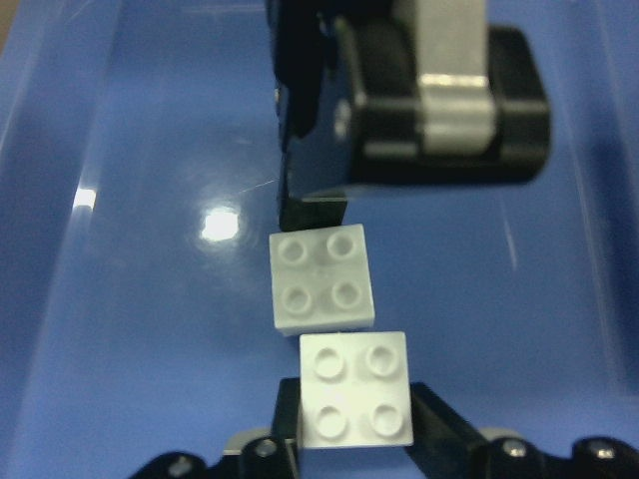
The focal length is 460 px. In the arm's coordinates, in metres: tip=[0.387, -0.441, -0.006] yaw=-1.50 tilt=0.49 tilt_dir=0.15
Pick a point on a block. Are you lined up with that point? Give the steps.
Block: at (353, 373)
Spot straight below the gripper: (355, 406)
Error right in the picture ~ 0.001 m
Error up in the picture ~ 0.009 m
Picture right, in the arm's axes = (cos(yaw), sin(yaw)) = (cos(-1.50), sin(-1.50)) = (0.071, -0.997)
Picture up, in the arm's axes = (-sin(yaw), cos(yaw)) = (0.997, 0.071)
Move = error right * picture right + error up * picture up = 0.001 * (0.071, -0.997) + 0.009 * (0.997, 0.071) = (0.009, 0.000) m
Target = tip + move = (0.387, -0.441) + (0.009, 0.000) = (0.396, -0.441) m
Distance to move = sqrt(0.009**2 + 0.000**2) = 0.009 m
Lined up (within 0.02 m)? 0.009 < 0.02, so yes
